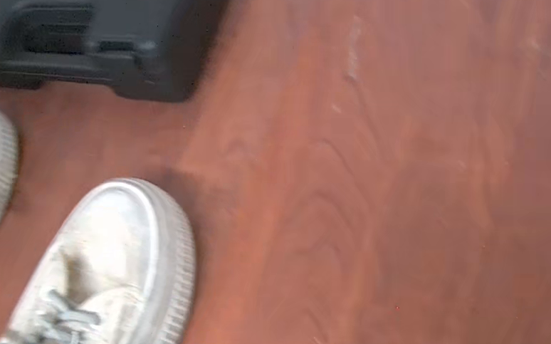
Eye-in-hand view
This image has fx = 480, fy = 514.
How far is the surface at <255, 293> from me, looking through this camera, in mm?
It's roughly 292 millimetres from the lens.
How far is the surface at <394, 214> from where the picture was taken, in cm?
It's 29.7 centimetres away.
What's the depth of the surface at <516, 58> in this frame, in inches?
Looks like 12.9 inches.
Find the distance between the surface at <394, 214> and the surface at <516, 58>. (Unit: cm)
Estimated: 12.1 centimetres.
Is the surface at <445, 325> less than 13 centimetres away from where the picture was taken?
No
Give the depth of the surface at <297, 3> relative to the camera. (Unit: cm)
That's 39.1 centimetres.
